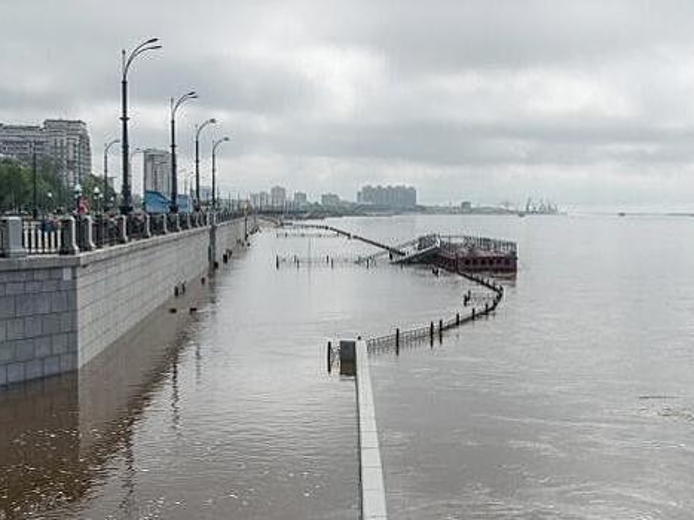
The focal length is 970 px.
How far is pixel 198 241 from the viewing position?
227 feet

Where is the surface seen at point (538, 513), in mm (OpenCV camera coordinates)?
(3435, 4541, 17419)

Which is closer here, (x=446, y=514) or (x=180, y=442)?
(x=446, y=514)

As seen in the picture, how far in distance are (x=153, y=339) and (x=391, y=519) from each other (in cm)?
2159

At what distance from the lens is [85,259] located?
27884 mm

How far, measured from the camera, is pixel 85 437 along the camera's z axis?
2125 centimetres

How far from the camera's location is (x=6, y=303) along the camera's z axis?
82.2 feet

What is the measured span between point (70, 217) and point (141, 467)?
1128 cm

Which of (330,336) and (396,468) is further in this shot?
(330,336)

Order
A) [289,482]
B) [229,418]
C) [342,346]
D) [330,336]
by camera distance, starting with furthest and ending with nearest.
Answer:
1. [330,336]
2. [342,346]
3. [229,418]
4. [289,482]

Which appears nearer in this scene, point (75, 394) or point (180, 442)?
point (180, 442)

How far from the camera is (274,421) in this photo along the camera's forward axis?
22478 millimetres

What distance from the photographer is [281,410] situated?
77.5 ft

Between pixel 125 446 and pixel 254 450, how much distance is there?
9.35ft

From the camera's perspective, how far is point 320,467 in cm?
1860

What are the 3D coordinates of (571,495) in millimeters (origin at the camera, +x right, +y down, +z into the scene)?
(4284, 4498, 18555)

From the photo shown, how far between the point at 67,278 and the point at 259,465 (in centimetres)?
1082

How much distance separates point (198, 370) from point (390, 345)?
940cm

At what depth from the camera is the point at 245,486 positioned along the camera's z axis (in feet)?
57.4

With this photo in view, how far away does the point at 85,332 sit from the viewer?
28.8 meters

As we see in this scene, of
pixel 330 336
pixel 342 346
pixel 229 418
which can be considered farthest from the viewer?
pixel 330 336

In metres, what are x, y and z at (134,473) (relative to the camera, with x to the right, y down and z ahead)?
(-4.02, 4.03, 18.43)

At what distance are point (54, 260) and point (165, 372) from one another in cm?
520
